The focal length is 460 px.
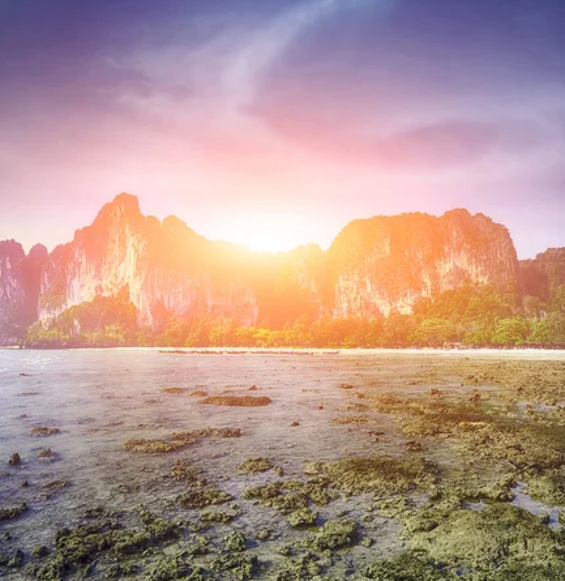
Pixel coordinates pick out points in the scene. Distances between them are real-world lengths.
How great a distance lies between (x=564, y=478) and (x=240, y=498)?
30.5 ft

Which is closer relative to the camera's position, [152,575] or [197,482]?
[152,575]

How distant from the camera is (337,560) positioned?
8256mm

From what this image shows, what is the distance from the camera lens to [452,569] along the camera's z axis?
766 centimetres

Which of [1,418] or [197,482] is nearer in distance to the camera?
[197,482]

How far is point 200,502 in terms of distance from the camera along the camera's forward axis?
38.7 ft

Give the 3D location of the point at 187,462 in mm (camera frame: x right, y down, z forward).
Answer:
(-3321, 6107, 16084)

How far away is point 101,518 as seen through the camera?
10952 mm

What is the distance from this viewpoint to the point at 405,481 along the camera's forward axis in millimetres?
12744

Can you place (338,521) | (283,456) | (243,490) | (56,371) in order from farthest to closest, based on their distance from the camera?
(56,371)
(283,456)
(243,490)
(338,521)

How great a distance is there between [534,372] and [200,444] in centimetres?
4287

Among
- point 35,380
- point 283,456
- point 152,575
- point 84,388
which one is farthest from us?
point 35,380

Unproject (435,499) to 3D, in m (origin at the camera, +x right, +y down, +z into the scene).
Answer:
(3.88, 5.34, 11.21)

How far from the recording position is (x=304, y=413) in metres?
26.4

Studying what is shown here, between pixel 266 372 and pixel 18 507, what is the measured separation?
163ft

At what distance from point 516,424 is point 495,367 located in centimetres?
4179

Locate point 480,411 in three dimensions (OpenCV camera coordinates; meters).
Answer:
(10.91, 6.75, 24.43)

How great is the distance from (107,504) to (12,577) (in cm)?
376

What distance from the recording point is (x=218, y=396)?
34127 millimetres

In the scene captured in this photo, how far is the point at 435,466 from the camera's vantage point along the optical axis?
14.2m

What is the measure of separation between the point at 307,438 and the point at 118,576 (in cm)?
1223

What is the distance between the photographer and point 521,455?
15.1 metres

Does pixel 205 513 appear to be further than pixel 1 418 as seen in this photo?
No
